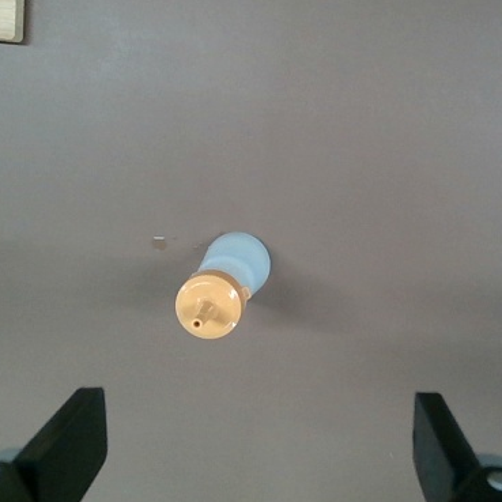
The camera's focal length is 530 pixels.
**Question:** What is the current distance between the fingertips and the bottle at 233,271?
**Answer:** Approx. 29.5 cm

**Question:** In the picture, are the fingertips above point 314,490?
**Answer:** Yes

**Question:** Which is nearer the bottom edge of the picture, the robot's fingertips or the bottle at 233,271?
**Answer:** The robot's fingertips

